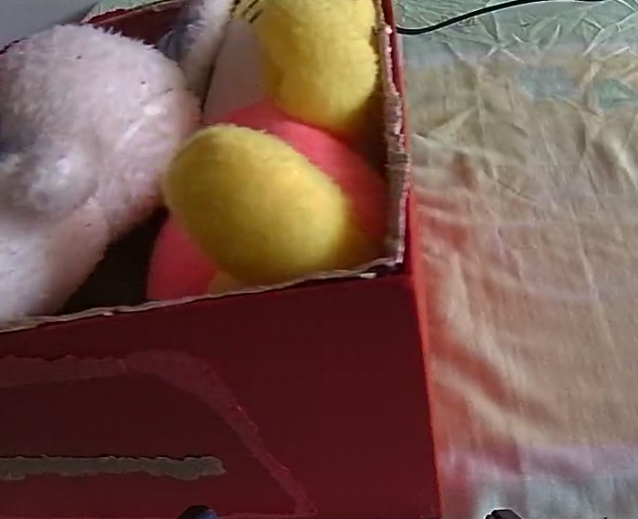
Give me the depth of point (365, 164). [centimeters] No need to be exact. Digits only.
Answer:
19
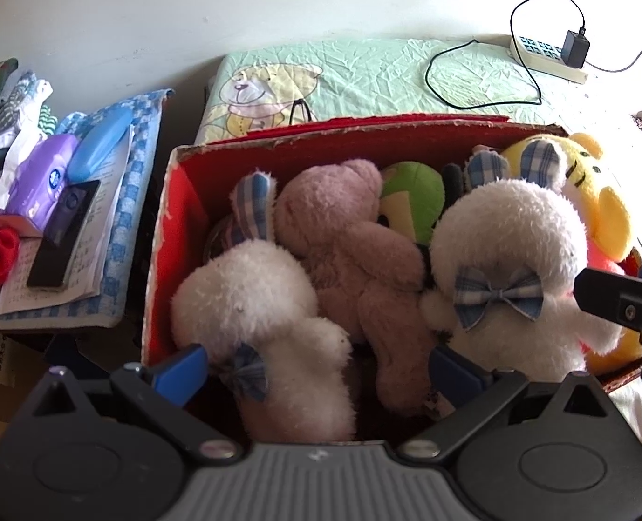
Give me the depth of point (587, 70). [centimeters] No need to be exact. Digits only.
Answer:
44
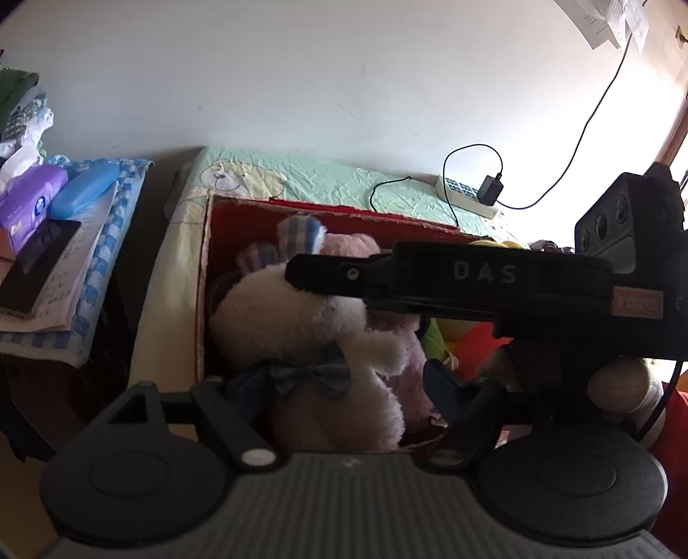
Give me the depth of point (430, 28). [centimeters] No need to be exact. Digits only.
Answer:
48
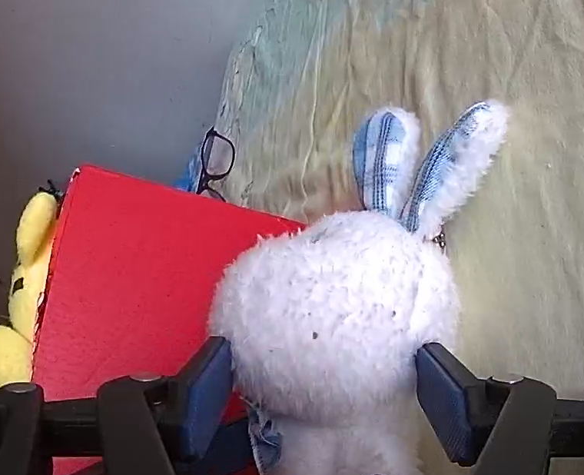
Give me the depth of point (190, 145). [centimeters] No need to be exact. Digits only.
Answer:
103
